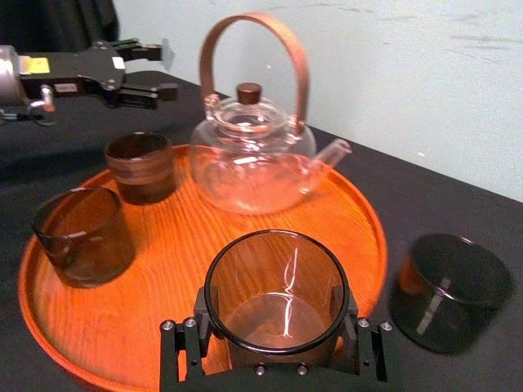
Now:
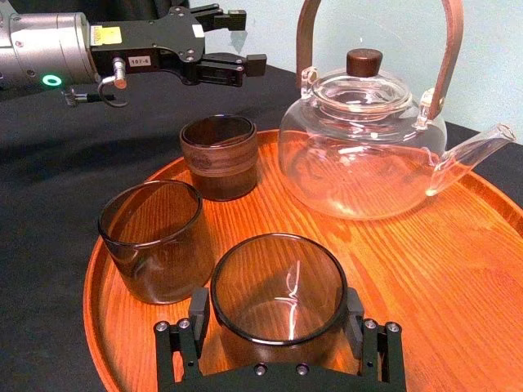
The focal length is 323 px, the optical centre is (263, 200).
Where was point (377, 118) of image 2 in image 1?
[260, 136]
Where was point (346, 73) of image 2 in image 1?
[237, 100]
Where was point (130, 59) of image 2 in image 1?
[57, 86]
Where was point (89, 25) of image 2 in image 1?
[18, 56]
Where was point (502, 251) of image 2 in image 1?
[353, 231]
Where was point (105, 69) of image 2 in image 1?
[34, 93]
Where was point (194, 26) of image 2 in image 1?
[114, 58]
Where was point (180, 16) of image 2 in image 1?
[102, 49]
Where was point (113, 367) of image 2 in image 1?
[48, 336]
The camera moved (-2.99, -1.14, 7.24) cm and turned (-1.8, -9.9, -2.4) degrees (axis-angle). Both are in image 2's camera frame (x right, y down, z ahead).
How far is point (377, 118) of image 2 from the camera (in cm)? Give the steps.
Match in image 1: (260, 136)
Lens distortion: small
Corrected for the turn = (260, 136) rotated by (1.8, 9.9, 2.4) degrees = (319, 125)
Shift in x = 319 - 377 = -58 px
Pixels from centre = 319 - 263 = 56 px
Depth = (focal length * move right - pixels from centre * move ahead) / shift = (323 * (-2.99) - 56 * 7.24) / (-58) = (-965.77 - 405.44) / (-58) = -1371.21 / (-58) = 23.6 cm
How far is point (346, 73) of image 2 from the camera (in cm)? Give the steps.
Match in image 1: (237, 100)
Lens distortion: small
Corrected for the turn = (237, 100) rotated by (1.8, 9.9, 2.4) degrees = (297, 89)
Shift in x = 297 - 346 = -49 px
Pixels from centre = 297 - 263 = 34 px
Depth = (focal length * move right - pixels from centre * move ahead) / shift = (323 * (-2.99) - 34 * 7.24) / (-49) = (-965.77 - 246.16) / (-49) = -1211.93 / (-49) = 24.7 cm
